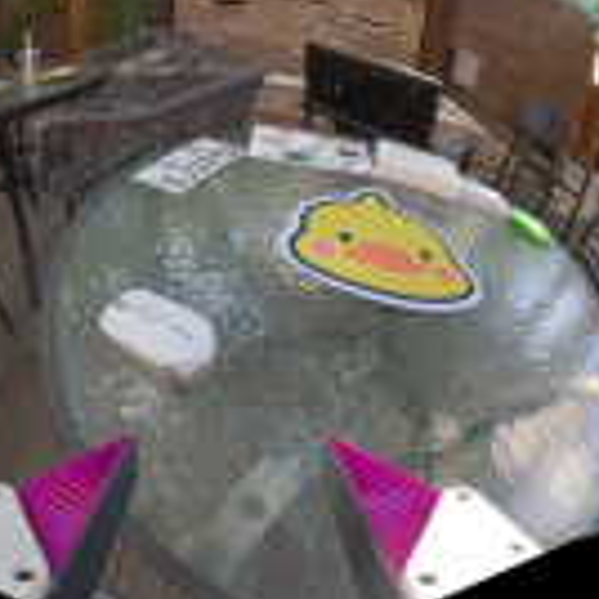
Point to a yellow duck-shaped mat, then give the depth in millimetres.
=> (382, 248), 453 millimeters
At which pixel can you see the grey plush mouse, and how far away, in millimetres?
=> not visible
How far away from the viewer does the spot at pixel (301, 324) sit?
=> 343 millimeters
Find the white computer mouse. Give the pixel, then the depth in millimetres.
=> (158, 333), 280 millimeters
